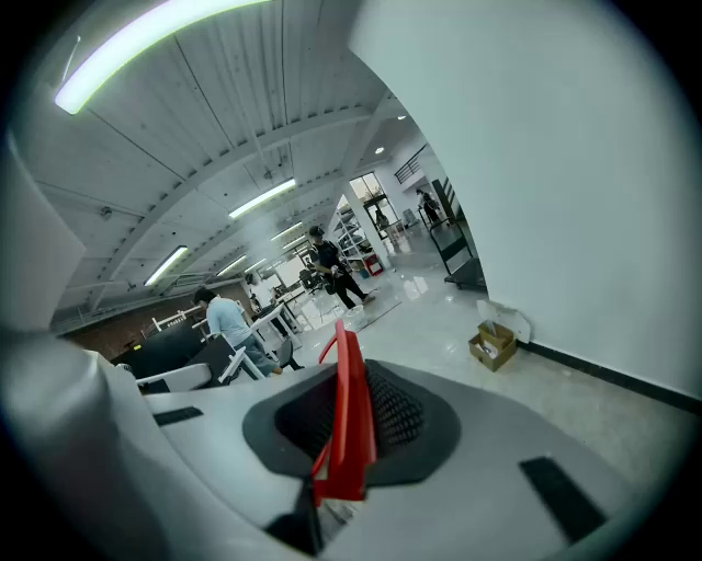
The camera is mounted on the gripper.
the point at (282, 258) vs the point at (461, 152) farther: The point at (282, 258).
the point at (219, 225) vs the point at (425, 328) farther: The point at (219, 225).
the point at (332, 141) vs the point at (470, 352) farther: The point at (332, 141).
